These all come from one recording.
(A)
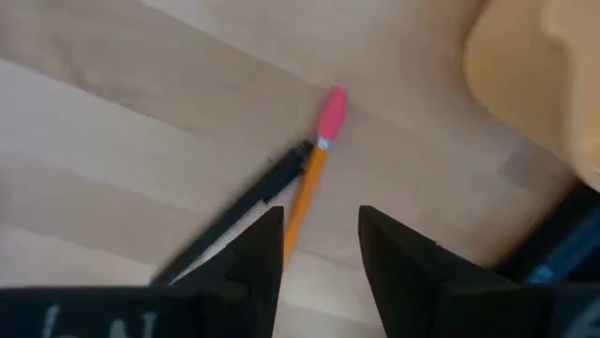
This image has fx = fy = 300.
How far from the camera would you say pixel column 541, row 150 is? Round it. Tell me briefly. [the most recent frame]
The depth is 17 cm.

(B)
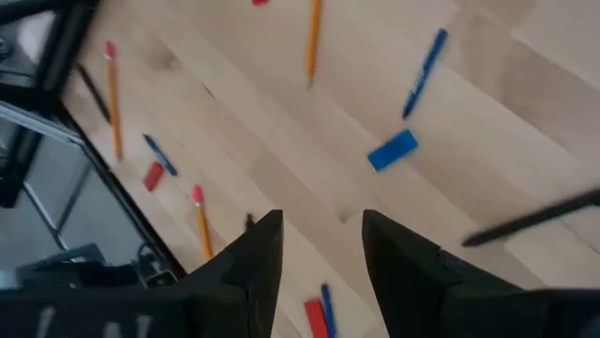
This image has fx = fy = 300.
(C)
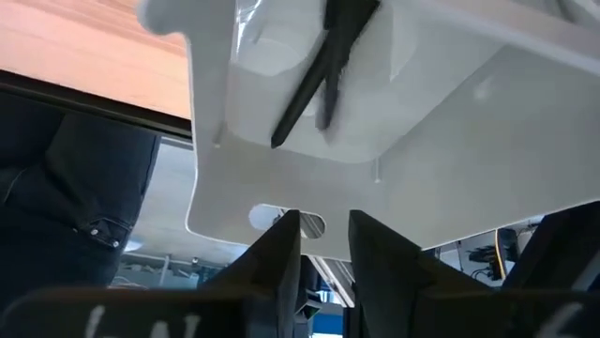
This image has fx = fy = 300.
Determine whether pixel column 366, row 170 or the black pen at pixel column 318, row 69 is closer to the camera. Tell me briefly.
the black pen at pixel column 318, row 69

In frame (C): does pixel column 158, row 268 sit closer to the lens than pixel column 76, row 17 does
nope

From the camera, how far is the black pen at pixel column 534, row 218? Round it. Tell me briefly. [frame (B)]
Maybe 25 cm.

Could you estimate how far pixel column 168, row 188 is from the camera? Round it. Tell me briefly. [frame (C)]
Its depth is about 242 cm.

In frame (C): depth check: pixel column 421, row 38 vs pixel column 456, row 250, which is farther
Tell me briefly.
My answer is pixel column 456, row 250.

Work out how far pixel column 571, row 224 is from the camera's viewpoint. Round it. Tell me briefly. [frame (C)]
Close to 10 cm.

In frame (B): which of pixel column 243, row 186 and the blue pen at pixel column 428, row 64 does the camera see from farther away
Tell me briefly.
It would be pixel column 243, row 186.

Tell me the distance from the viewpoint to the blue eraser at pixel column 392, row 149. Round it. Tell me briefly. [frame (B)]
30 cm, roughly.

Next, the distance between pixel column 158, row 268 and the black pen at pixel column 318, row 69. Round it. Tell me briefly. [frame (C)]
Roughly 423 cm.

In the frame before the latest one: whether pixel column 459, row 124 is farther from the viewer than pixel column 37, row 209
nope

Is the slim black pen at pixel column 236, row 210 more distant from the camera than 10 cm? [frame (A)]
yep

